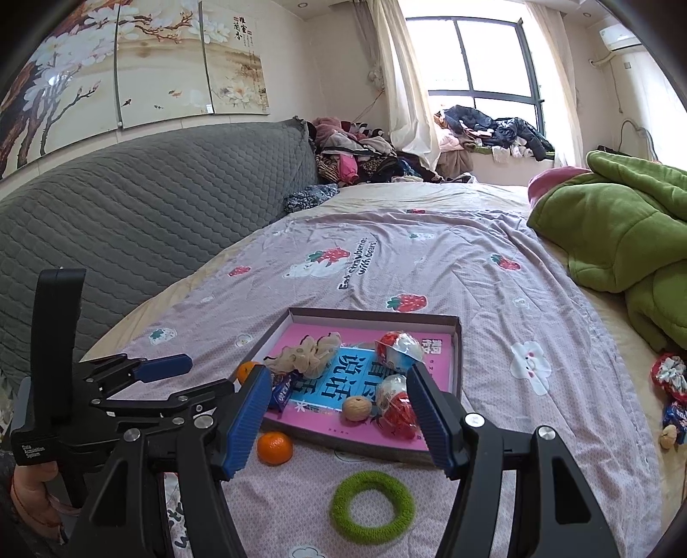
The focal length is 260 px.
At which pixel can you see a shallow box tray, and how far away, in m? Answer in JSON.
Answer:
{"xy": [458, 343], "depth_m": 0.344}

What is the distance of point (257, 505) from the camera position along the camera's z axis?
0.20 metres

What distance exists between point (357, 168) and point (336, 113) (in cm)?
113.3

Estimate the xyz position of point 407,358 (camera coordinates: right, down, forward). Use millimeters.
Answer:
(82, 71, 315)

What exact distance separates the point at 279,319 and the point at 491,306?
384mm

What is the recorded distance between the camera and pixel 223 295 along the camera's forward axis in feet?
2.04

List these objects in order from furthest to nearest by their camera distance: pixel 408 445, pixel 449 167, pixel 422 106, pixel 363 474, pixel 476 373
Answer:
pixel 449 167
pixel 422 106
pixel 476 373
pixel 408 445
pixel 363 474

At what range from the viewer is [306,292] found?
0.57 m

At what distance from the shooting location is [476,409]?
0.27 meters

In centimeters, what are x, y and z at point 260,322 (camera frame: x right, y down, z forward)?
(-15.4, 4.2, 48.8)

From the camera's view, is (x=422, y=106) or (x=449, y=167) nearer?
(x=422, y=106)

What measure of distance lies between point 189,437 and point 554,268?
65.1cm

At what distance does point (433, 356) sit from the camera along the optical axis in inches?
13.92

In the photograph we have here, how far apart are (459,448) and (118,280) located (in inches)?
35.90

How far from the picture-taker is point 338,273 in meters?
0.62

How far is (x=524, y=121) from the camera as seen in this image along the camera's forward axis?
1.89 m

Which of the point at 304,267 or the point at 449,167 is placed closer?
the point at 304,267

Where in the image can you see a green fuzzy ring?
(372,508)

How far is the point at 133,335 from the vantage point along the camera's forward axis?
523 millimetres
